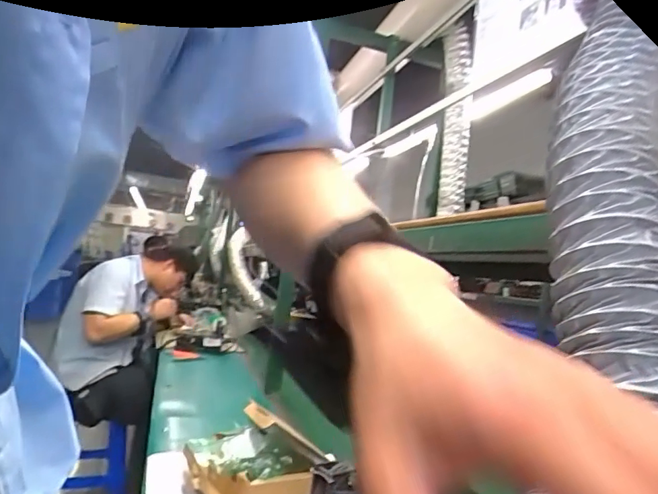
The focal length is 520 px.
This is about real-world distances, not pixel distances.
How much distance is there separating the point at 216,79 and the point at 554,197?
0.270m

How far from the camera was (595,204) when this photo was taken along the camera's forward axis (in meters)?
0.369

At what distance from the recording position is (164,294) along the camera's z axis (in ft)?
8.169

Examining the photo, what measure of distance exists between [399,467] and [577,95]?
39.1cm

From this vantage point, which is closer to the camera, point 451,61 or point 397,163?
point 451,61

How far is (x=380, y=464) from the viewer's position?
17.6cm

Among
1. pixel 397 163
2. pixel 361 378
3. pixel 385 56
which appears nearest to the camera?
pixel 361 378

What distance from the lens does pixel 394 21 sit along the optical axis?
1.716m

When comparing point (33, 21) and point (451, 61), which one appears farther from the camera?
point (451, 61)

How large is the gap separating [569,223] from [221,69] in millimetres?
266

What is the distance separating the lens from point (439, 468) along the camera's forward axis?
0.566 feet

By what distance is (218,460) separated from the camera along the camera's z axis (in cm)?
87.3

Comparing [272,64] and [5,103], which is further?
[272,64]

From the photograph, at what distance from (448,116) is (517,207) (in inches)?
46.40

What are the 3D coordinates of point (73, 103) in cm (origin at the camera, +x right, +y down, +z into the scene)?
(-9.9, -5.6, 20.1)

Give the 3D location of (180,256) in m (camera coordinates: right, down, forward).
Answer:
(-0.753, 0.050, 2.623)

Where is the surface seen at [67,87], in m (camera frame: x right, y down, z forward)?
(-0.100, -0.061, 0.197)

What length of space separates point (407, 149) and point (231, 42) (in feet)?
7.566

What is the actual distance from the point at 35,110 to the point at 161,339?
2109 millimetres

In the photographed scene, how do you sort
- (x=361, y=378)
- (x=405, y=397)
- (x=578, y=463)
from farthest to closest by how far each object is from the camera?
(x=361, y=378)
(x=405, y=397)
(x=578, y=463)

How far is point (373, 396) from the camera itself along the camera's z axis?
19.2cm

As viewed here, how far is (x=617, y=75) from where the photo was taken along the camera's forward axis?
43.9 cm

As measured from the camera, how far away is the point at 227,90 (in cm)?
32.8
